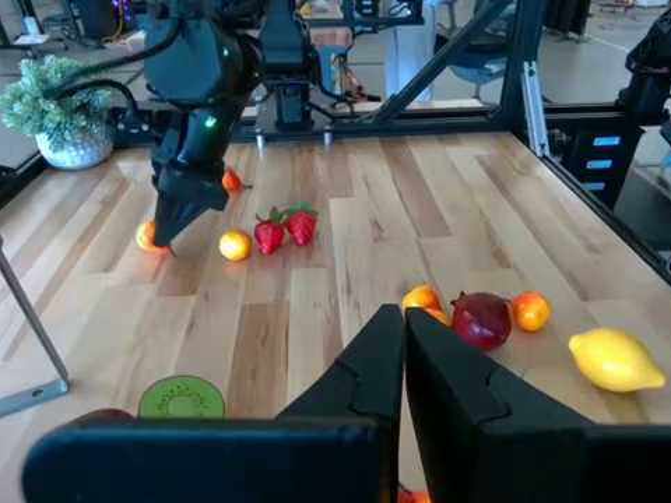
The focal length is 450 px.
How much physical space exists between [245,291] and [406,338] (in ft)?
1.180

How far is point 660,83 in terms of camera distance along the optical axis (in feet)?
2.301

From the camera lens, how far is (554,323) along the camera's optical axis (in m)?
0.380

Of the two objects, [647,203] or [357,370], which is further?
[647,203]

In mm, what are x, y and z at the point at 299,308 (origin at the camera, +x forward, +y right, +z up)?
(412, -32, -51)

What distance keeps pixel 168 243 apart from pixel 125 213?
0.108m

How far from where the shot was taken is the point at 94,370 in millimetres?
359

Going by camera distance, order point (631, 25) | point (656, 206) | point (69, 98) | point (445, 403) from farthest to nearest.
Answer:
point (631, 25)
point (656, 206)
point (69, 98)
point (445, 403)

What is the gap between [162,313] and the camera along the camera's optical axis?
0.412 m

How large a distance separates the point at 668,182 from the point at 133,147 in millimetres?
2735

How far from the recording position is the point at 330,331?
0.384m

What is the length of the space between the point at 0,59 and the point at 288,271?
604.1cm

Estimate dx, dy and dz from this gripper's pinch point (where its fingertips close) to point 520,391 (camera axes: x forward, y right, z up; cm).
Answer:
(-4.5, 1.1, -0.1)

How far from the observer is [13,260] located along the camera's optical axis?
1.611 ft

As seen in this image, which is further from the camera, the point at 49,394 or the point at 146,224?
the point at 146,224

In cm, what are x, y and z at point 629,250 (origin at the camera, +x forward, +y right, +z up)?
(46.0, 31.2, 0.1)

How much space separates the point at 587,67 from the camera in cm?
371.7

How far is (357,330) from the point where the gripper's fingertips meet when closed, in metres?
0.280

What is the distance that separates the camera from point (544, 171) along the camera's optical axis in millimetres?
625

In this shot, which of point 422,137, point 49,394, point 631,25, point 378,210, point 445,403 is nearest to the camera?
point 445,403

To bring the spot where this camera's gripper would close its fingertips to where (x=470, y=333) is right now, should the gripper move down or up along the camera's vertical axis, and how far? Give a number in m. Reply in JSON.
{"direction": "down", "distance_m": 0.043}

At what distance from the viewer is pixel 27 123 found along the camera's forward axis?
1.998ft

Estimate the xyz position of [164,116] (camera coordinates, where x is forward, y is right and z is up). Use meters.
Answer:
(0.429, -0.159, 0.126)

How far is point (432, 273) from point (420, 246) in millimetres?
49

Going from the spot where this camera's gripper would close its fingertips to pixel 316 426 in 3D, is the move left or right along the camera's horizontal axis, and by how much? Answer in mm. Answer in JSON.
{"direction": "left", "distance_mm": 17}

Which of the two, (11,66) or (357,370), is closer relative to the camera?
(357,370)

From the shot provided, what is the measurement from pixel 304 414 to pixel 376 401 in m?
0.010
